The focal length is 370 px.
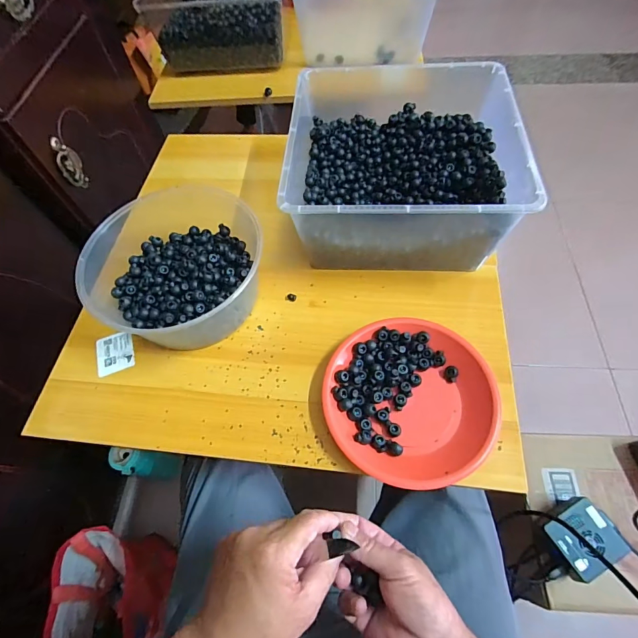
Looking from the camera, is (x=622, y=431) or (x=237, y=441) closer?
(x=237, y=441)

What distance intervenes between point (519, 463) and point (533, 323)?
0.878 m

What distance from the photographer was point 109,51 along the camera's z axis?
0.684 meters

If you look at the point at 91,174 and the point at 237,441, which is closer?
the point at 237,441

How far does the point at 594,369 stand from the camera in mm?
958

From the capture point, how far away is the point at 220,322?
1.633 ft

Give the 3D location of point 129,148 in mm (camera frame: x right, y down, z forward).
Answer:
(-384, -344, 751)

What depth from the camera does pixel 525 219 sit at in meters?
1.181

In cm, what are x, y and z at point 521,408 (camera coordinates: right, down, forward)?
(62.8, 27.9, 116.5)

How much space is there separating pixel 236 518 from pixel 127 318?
0.300 meters

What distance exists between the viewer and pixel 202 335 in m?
0.496

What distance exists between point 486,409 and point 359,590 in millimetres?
224

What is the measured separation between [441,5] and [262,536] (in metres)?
2.893

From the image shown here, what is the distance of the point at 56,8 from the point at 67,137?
0.594 ft

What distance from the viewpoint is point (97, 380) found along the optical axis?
495 millimetres

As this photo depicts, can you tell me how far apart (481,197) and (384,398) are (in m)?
0.295

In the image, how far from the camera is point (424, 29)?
0.725 metres

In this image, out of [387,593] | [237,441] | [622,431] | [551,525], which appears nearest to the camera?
[387,593]

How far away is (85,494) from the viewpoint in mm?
776

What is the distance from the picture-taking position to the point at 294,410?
0.459 meters

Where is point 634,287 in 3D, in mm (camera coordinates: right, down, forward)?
(1193, -119, 1419)

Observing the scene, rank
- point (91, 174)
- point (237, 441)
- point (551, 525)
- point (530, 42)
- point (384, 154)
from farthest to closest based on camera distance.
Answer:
point (530, 42) → point (91, 174) → point (384, 154) → point (551, 525) → point (237, 441)
